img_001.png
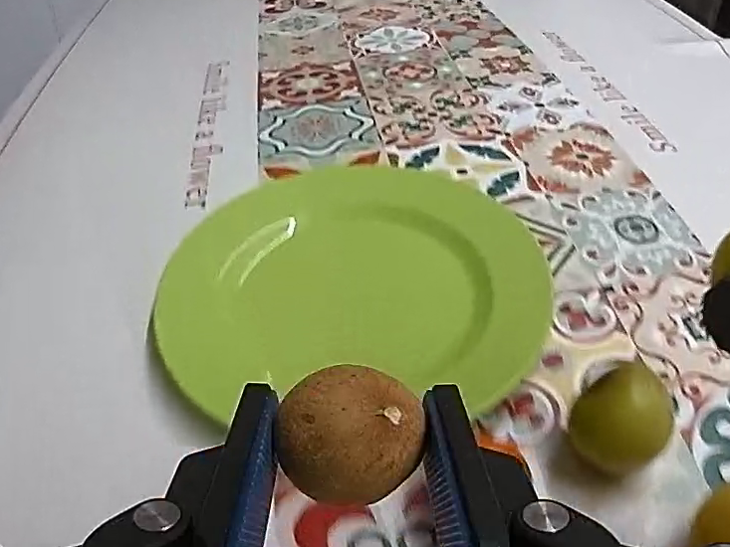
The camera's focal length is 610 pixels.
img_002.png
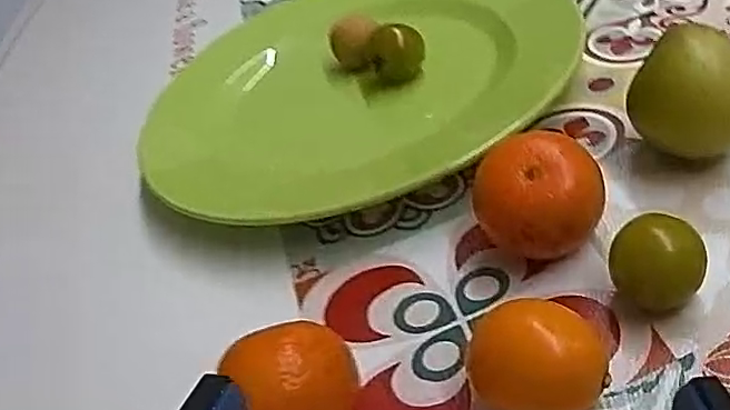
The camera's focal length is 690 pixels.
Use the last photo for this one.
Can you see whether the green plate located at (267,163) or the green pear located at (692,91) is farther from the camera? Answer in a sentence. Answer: Between the green plate located at (267,163) and the green pear located at (692,91), the object deeper in the scene is the green plate.
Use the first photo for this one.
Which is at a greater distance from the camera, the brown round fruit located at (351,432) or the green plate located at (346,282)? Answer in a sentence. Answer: Of the brown round fruit located at (351,432) and the green plate located at (346,282), the camera is farther from the green plate.
